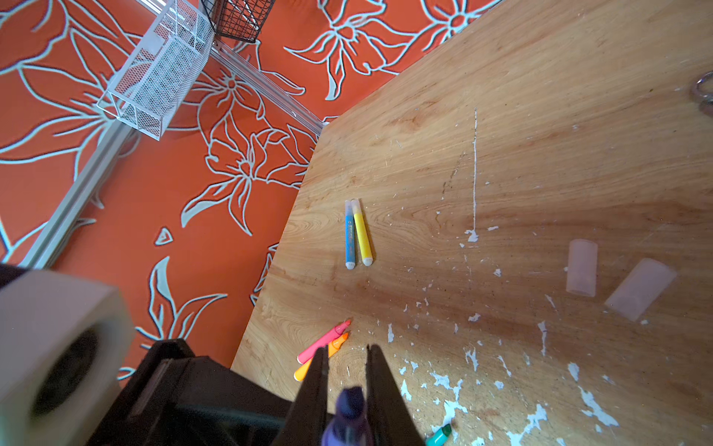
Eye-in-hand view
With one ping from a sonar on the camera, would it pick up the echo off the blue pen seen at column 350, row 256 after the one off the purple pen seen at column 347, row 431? yes
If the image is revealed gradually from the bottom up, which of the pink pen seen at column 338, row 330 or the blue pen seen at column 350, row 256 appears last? the blue pen
